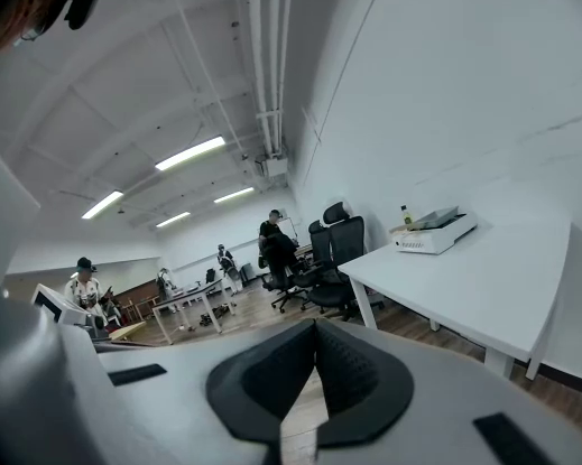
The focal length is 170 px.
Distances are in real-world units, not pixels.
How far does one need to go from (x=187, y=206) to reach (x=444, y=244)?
6.226m

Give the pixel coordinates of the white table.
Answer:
[482,276]

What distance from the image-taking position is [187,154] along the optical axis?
2.488 m

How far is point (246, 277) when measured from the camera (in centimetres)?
564.5

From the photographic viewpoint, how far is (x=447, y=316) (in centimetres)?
21.9

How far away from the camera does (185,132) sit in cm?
280.7

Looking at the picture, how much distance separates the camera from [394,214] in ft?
3.788

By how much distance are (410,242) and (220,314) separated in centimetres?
402.5

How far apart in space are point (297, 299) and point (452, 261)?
2.695 metres

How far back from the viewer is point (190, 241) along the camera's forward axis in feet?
18.473

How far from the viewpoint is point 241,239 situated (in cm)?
566.5

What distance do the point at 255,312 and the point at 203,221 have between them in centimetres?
396.1

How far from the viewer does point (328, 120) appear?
1.642 m

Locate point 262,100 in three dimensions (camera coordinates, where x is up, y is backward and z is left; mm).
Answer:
(1659, -1846, 402)

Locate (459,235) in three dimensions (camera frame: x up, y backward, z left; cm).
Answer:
(-1.0, -49.8, -69.2)

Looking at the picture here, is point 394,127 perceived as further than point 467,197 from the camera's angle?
Yes

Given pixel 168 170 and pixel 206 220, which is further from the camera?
pixel 206 220

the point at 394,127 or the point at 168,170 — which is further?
the point at 168,170
